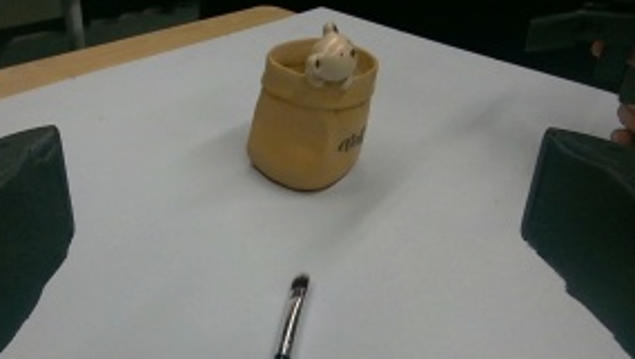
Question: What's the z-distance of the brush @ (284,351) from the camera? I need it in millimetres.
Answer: 213 mm.

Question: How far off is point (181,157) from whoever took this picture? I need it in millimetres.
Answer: 330 mm.

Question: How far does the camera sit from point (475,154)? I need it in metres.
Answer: 0.400 m.

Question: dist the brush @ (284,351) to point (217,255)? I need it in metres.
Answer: 0.070 m.

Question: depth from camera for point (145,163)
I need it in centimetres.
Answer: 31.6 cm.

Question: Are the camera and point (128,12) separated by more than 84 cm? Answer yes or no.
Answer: Yes.

